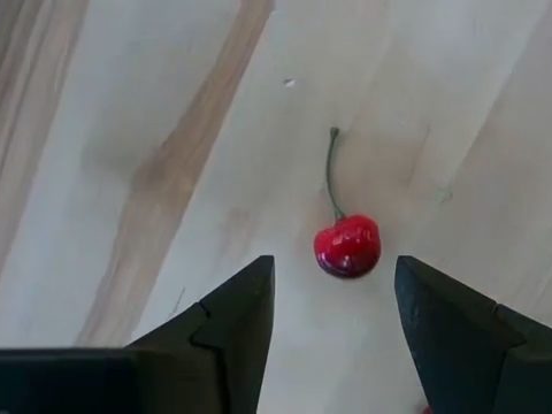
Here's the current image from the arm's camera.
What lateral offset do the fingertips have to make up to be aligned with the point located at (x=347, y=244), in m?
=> right 0.004
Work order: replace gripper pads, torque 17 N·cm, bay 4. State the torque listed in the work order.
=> The work order lists a torque of 17 N·cm.
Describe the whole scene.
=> A shiny red cherry with a green stem rests on a pale wooden surface with brown grain streaks. Two dark gripper fingers reach in from the bottom corners, and a bit of something red just shows at the bottom edge.
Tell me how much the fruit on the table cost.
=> The photo can't show what the fruit cost, so I can't tell.
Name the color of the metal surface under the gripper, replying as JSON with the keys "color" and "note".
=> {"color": "pale tan with brown streaks", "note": "The surface looks like wood, not metal."}
